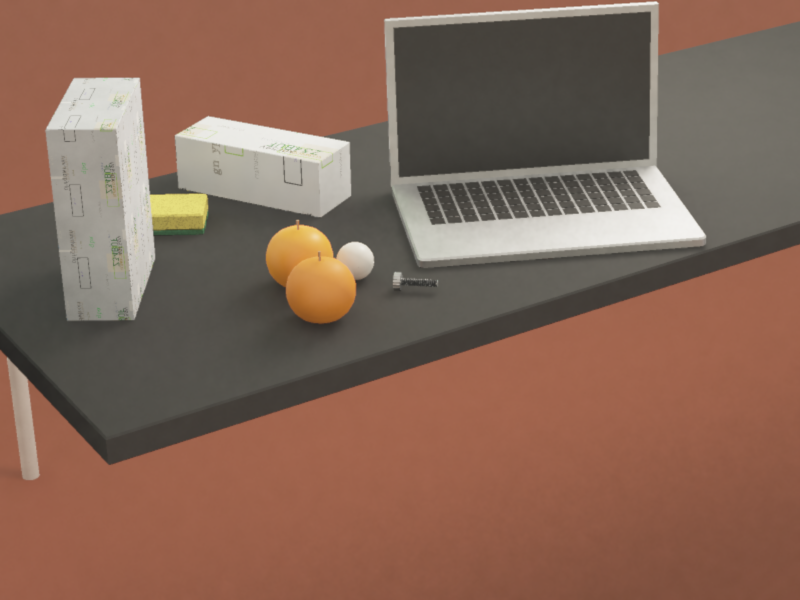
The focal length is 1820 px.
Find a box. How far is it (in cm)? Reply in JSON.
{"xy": [263, 166], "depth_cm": 208.6}
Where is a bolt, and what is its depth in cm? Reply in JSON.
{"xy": [409, 282], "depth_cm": 189.5}
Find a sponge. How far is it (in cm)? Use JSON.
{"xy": [179, 214], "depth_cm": 203.0}
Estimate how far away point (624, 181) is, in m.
2.121
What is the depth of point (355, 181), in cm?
217.1
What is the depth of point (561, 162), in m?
2.148
